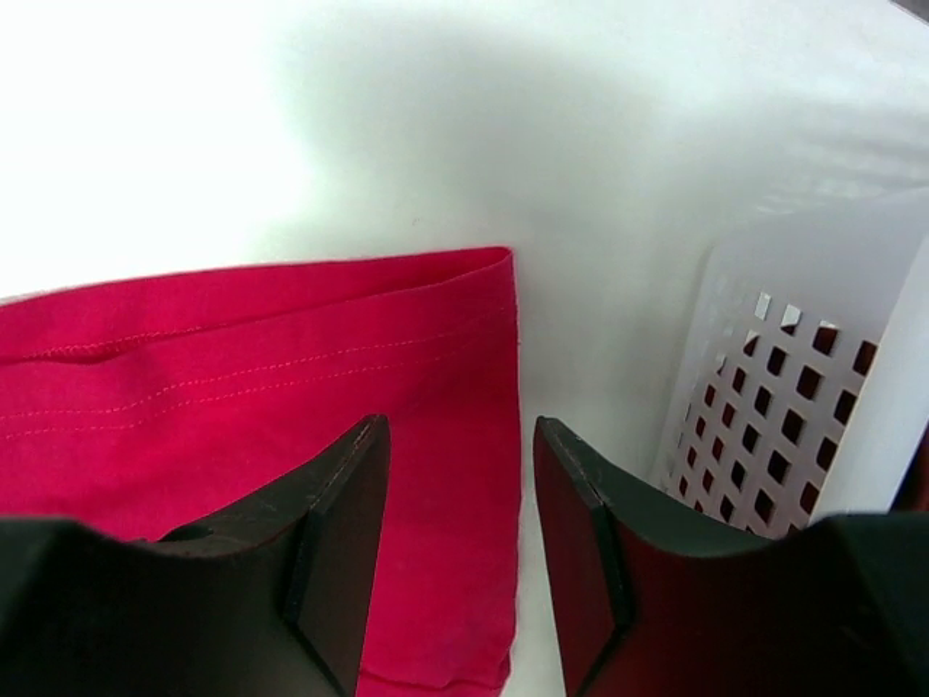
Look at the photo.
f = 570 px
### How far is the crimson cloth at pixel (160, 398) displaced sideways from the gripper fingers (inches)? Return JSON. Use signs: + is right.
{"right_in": -3}

